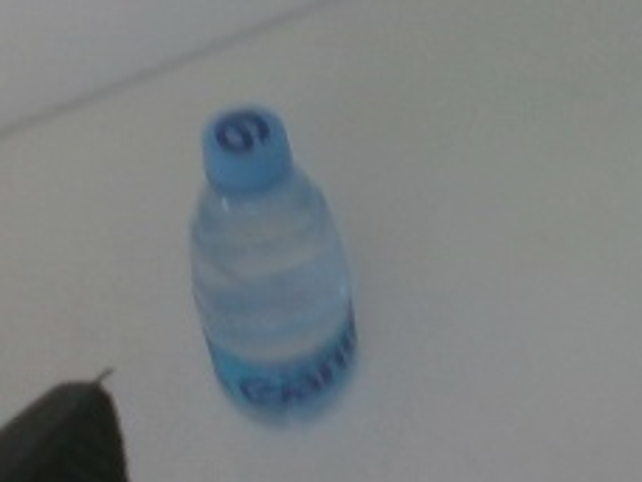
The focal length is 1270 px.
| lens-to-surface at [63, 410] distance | 112 mm |
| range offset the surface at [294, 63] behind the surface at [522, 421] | 151 mm |
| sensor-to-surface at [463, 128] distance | 678 mm |
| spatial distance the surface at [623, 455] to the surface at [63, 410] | 473 mm |
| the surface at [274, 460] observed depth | 573 mm |
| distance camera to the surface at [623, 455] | 553 mm |
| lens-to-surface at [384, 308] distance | 613 mm |
